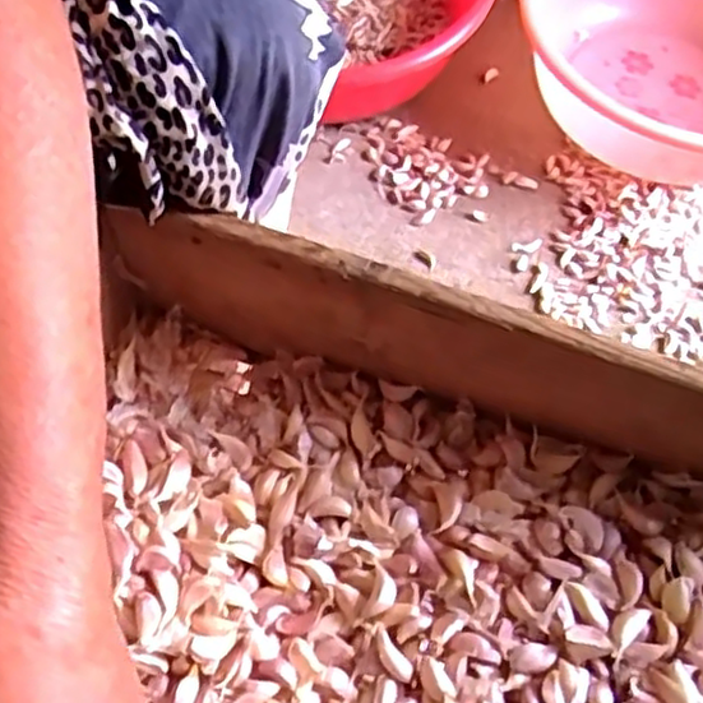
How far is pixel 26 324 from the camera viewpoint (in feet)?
0.87

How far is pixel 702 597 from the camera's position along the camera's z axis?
1.186 feet

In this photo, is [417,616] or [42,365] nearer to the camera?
[42,365]

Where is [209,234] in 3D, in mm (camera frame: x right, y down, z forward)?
(-60, -50, 359)

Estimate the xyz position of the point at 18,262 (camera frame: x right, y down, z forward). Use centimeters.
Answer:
(-10.5, -2.8, 26.6)

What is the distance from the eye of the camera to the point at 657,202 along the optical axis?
34.25 inches

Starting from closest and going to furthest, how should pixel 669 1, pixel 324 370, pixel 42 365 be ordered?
pixel 42 365
pixel 324 370
pixel 669 1

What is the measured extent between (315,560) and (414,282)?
0.13 meters

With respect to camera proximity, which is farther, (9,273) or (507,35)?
(507,35)

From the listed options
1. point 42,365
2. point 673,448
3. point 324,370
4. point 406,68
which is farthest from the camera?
point 406,68

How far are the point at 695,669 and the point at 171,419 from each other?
10.32 inches

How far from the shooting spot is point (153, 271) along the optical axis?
15.82 inches

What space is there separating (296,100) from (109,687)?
23.5 centimetres

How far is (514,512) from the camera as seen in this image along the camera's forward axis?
385 millimetres

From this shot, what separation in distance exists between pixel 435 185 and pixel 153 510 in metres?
0.59

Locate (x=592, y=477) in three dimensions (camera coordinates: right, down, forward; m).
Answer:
(0.112, 0.059, 0.391)

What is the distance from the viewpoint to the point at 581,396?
0.36m

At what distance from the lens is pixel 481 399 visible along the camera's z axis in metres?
0.39

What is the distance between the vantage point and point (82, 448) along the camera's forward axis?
27.3 centimetres

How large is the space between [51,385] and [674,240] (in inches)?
29.08

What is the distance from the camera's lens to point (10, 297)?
10.41 inches

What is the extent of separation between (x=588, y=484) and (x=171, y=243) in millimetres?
220

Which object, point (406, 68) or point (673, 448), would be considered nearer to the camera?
point (673, 448)
